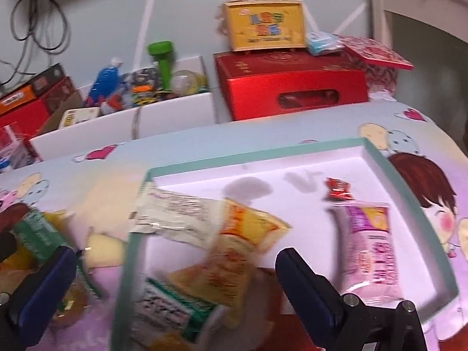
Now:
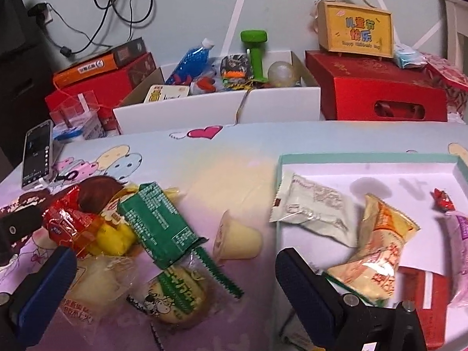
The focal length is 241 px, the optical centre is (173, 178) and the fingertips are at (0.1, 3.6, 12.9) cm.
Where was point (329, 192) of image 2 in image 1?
[187, 200]
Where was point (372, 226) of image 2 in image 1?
[219, 231]
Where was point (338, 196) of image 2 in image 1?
[196, 203]
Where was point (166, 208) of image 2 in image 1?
[47, 228]
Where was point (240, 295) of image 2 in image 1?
[107, 297]
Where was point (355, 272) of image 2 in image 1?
[188, 277]
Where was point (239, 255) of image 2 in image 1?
[105, 264]
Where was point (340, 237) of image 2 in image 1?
[195, 242]
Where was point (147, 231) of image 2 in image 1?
[34, 248]
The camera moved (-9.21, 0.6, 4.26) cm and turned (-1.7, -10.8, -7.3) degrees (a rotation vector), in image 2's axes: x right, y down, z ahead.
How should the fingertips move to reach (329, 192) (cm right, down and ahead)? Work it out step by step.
Same point in image 1: (187, 200)
Lens distortion: too large to triangulate
Depth by eye ≈ 19.5 cm
Right of the camera ≈ 14.9 cm
Down from the camera ≈ 1.4 cm
Offset = (right, down, depth) - fingertips = (14.9, 1.4, 19.5) - (0.1, 3.6, 12.9) = (14.8, -2.2, 6.6) cm
If I closed now, would that point be between the fingertips? no
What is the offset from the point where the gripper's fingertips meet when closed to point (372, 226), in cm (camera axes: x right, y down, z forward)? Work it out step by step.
Same point in image 1: (219, 231)
Lens distortion: too large to triangulate
Depth by eye ≈ 14.1 cm
Right of the camera ≈ 16.0 cm
Down from the camera ≈ 3.9 cm
Offset = (right, down, depth) - fingertips = (16.0, 3.9, 14.1) - (0.1, 3.6, 12.9) = (15.9, 0.3, 1.2) cm
If I closed now, would that point be between the fingertips? no
